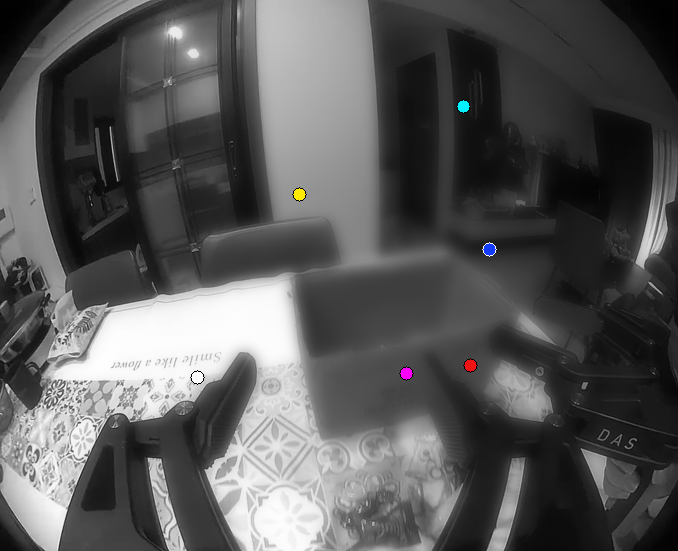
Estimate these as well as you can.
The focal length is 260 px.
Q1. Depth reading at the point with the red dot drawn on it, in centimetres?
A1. 24.9

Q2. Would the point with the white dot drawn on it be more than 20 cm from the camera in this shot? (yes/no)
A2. Yes.

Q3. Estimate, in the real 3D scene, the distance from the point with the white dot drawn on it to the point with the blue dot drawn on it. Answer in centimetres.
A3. 276.8

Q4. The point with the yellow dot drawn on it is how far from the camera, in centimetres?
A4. 128.3

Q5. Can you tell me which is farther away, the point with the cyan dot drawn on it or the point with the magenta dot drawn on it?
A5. point with the cyan dot drawn on it

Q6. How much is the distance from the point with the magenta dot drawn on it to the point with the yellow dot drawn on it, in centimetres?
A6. 122.3

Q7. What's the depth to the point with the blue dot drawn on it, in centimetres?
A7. 236.7

